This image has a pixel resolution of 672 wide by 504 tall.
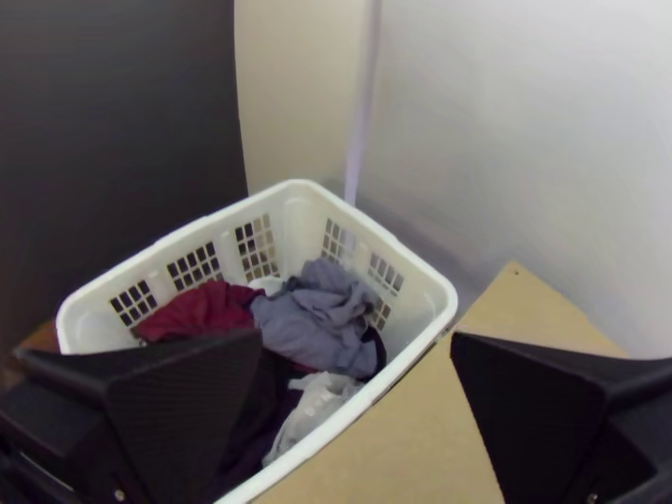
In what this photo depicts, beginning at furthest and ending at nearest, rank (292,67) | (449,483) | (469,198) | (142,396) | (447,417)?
(292,67), (469,198), (447,417), (449,483), (142,396)

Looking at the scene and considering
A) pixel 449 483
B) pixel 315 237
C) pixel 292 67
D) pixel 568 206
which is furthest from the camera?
pixel 292 67

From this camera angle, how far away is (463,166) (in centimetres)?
56.4

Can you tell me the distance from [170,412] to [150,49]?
1020mm

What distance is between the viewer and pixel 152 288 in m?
0.512

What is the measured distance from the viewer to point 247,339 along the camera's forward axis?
0.094 meters

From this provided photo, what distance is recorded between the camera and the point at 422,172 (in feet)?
2.118

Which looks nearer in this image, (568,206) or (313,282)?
(568,206)

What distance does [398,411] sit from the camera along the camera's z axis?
33.4 cm

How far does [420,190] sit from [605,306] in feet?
1.513

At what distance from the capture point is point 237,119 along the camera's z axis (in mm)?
1065

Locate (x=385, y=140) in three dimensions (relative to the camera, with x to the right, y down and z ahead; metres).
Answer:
(0.106, -0.247, 0.676)

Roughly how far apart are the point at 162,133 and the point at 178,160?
0.125 m

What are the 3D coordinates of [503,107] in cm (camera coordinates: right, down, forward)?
(27.4, -24.3, 44.4)

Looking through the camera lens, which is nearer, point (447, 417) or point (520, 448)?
point (520, 448)

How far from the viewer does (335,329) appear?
0.548m

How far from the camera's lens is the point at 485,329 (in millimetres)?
414

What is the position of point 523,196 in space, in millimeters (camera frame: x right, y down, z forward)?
(331, -101, 497)

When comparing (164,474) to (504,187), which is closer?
(164,474)

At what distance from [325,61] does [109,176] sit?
0.739 meters

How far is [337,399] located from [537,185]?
0.470 meters

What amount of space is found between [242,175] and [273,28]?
25.02 inches

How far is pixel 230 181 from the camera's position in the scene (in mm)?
1206
